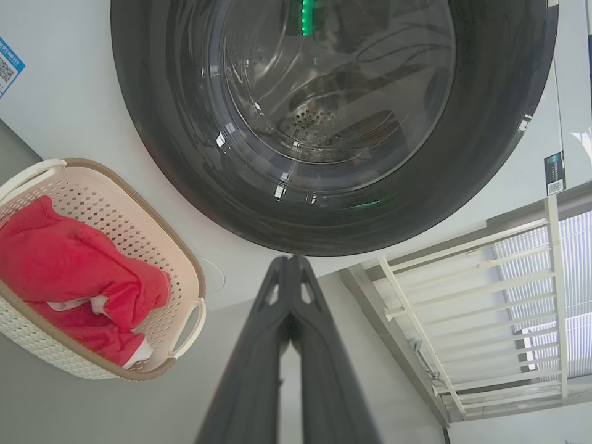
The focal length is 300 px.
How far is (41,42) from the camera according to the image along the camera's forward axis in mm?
357

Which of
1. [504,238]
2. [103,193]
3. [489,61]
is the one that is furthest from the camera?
[504,238]

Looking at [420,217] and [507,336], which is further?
[507,336]

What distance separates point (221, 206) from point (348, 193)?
186 millimetres

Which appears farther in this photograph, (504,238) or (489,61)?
(504,238)

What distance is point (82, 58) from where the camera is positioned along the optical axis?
0.366 m

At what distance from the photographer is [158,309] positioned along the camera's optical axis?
0.493 meters

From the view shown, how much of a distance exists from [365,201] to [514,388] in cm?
246.3

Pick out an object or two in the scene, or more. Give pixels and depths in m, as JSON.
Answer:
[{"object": "white railing", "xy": [480, 290], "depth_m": 1.693}, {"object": "door", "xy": [326, 123], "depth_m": 0.425}]

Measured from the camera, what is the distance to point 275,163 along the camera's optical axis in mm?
452

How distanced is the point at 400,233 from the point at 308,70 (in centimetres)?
25.5

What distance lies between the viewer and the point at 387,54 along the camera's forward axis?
356 mm

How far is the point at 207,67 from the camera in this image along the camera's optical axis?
1.226 ft

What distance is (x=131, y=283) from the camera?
394 millimetres

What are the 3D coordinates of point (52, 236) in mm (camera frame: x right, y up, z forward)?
(-300, -18, 358)

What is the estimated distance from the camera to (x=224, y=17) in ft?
1.123

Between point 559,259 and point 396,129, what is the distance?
5.313 feet

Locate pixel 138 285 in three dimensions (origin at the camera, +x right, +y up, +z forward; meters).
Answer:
(-0.212, -0.087, 0.402)
